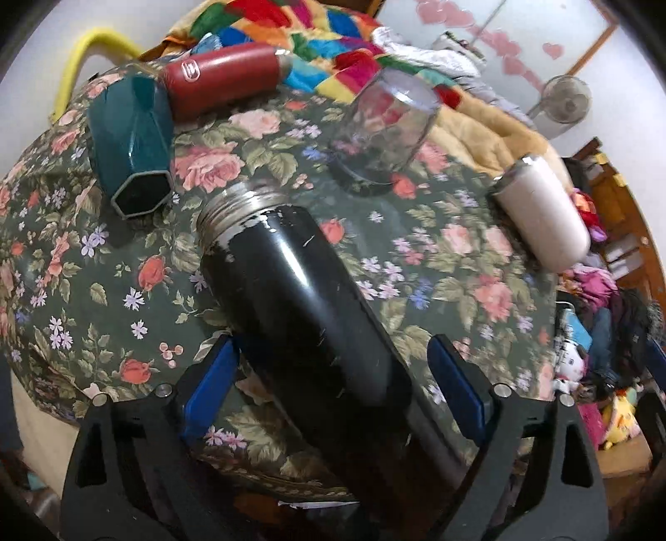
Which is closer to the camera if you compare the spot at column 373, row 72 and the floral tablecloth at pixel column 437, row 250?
The floral tablecloth at pixel column 437, row 250.

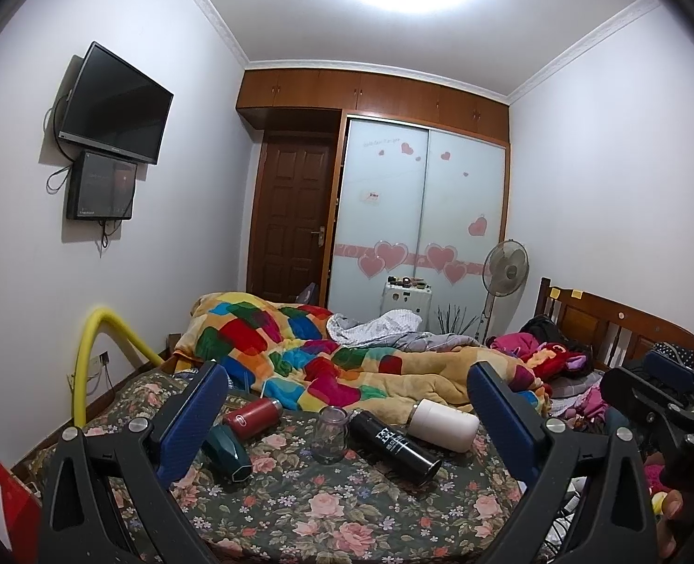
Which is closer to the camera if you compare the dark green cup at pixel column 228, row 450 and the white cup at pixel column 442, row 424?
The dark green cup.

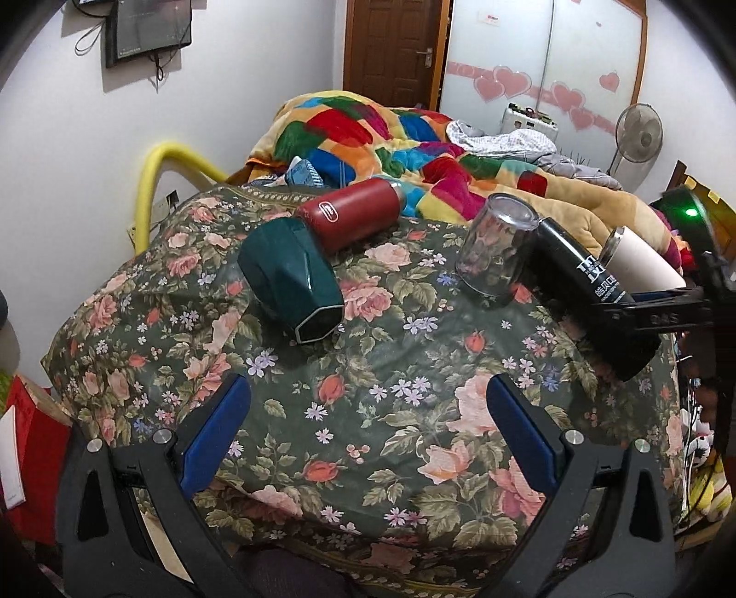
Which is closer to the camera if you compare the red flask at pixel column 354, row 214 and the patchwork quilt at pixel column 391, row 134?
The red flask.

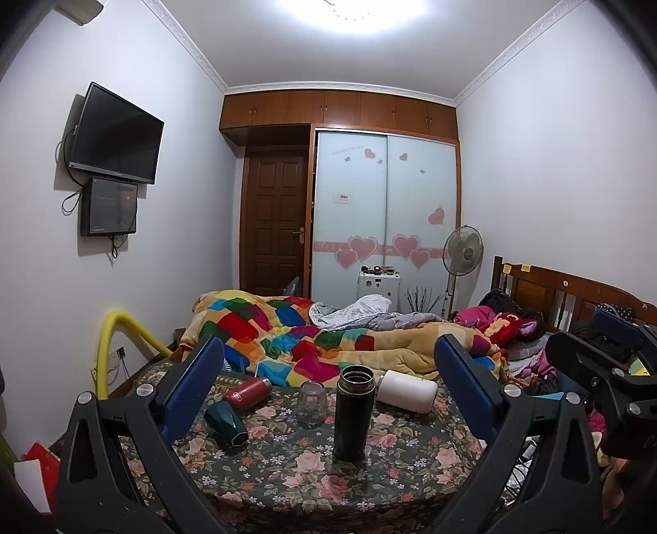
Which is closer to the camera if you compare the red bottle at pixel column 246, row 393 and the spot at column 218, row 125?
The red bottle at pixel column 246, row 393.

